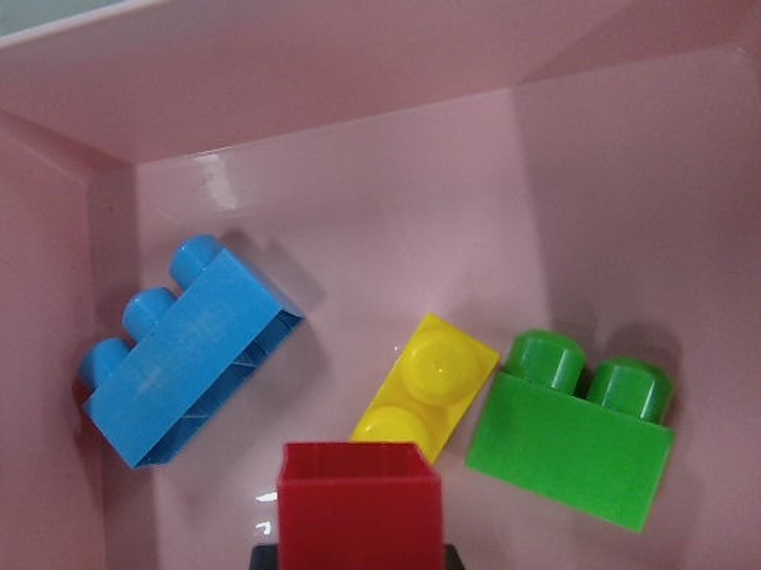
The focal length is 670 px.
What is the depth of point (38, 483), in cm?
27.4
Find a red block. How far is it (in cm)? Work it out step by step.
Location: (361, 503)
Edge pixels: (278, 557), (442, 555)
Size in pixels = sqrt((442 - 278)^2 + (557 - 555)^2) = 164 px
True size ≈ 3.4 cm
Depth = focal length * true size / size in pixels = 670 * 3.4 / 164 = 13.9 cm
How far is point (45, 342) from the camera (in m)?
0.29
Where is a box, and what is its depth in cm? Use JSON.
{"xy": [504, 168], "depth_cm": 27.7}
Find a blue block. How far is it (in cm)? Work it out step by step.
Location: (204, 340)
Edge pixels: (102, 431), (253, 270)
Size in pixels = sqrt((253 - 102)^2 + (431 - 270)^2) = 221 px
True size ≈ 9.4 cm
Depth = focal length * true size / size in pixels = 670 * 9.4 / 221 = 28.5 cm
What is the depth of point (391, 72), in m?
0.26
